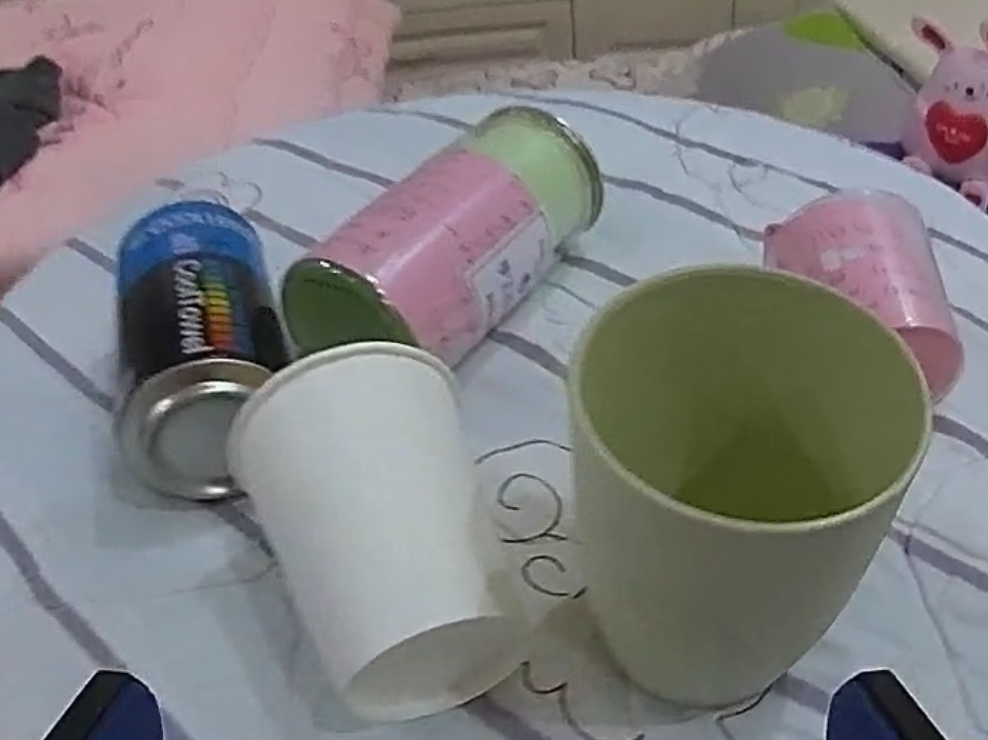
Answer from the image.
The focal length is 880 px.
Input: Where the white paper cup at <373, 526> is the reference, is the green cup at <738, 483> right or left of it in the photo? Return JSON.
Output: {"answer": "right"}
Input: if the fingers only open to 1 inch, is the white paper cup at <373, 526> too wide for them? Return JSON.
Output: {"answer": true}
